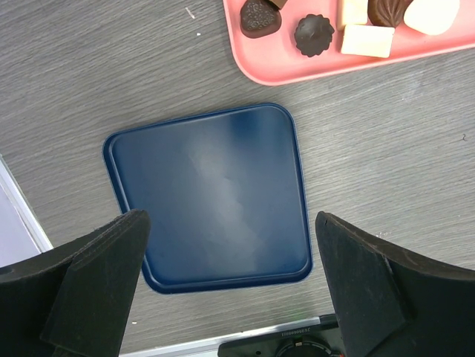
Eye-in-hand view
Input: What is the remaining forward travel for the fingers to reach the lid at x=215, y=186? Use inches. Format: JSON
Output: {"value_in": 3.9}
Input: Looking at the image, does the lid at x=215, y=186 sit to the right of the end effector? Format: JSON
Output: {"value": false}
